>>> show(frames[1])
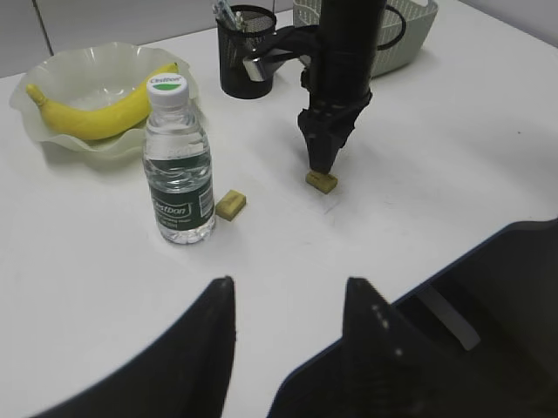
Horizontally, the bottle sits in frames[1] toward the left.
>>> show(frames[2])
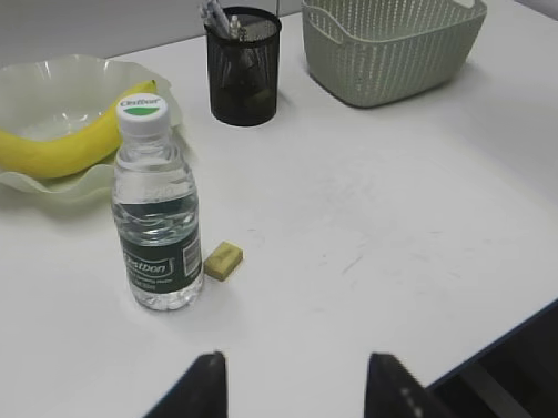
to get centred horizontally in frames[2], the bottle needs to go right.
